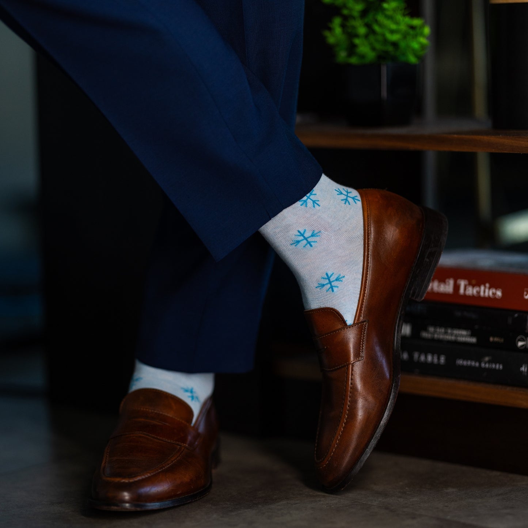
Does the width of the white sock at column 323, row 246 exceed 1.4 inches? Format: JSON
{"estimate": true}
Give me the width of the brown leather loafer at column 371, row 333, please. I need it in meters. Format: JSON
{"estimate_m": 0.086}
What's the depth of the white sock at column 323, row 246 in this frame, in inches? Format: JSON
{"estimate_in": 43.6}
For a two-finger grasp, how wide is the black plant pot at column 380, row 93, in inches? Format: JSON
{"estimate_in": 3.0}
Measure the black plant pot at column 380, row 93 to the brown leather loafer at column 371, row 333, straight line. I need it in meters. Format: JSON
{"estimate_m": 0.291}
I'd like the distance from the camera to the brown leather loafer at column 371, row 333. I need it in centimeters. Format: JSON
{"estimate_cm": 112.3}
